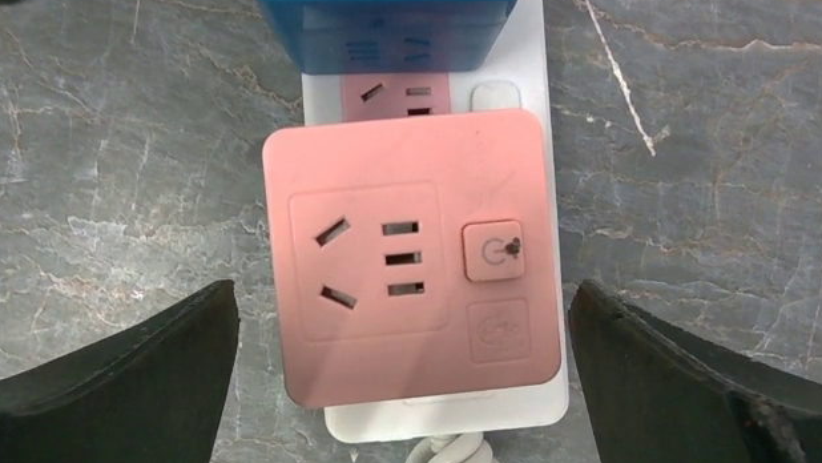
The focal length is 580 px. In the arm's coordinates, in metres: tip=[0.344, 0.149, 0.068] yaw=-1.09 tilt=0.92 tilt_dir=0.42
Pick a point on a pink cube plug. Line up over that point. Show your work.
Pink cube plug: at (407, 258)
Going straight down, the gripper lands at: (403, 291)
Error right in the image ≈ -0.001 m
Error up in the image ≈ 0.009 m
Image right, in the arm's axes = (cos(yaw), sin(yaw)) = (cos(-1.09), sin(-1.09)) = (0.462, -0.887)
Image up, in the arm's axes = (-sin(yaw), cos(yaw)) = (0.887, 0.462)
Move = error right × image right + error up × image up = -0.001 × (0.462, -0.887) + 0.009 × (0.887, 0.462) = (0.008, 0.005) m
New position = tip + move = (0.344, 0.149) + (0.008, 0.005) = (0.352, 0.154) m
Length of the move = √(0.008² + 0.005²) = 0.009 m
Lined up before the move (within 0.02 m)? 0.009 < 0.02, so yes
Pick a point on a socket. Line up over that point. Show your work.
Socket: at (447, 418)
Going straight down, the gripper lands at: (403, 291)
Error right in the image ≈ 0.016 m
Error up in the image ≈ -0.042 m
Image right, in the arm's axes = (cos(yaw), sin(yaw)) = (cos(-1.09), sin(-1.09)) = (0.462, -0.887)
Image up, in the arm's axes = (-sin(yaw), cos(yaw)) = (0.887, 0.462)
Move = error right × image right + error up × image up = 0.016 × (0.462, -0.887) + (-0.042) × (0.887, 0.462) = (-0.030, -0.034) m
New position = tip + move = (0.344, 0.149) + (-0.030, -0.034) = (0.314, 0.115) m
Length of the move = √((-0.030)² + (-0.034)²) = 0.045 m
Lined up before the move (within 0.02 m)? 0.045 ≥ 0.02, so no
